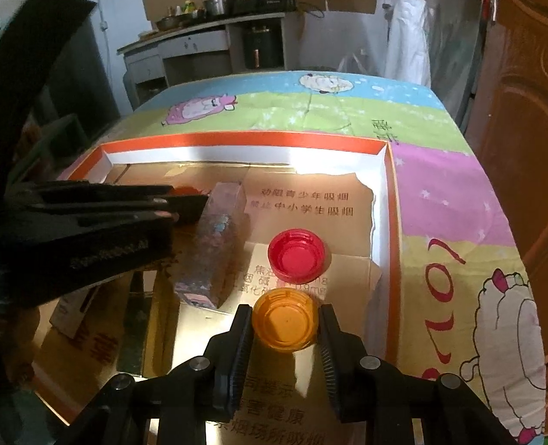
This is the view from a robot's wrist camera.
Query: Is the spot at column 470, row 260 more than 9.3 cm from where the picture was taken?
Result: Yes
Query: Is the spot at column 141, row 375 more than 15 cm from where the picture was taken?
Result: No
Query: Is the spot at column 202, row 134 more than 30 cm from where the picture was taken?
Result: No
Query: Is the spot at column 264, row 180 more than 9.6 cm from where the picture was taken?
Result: Yes
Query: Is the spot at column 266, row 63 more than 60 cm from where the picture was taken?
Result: Yes
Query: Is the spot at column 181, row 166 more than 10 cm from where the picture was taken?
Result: Yes
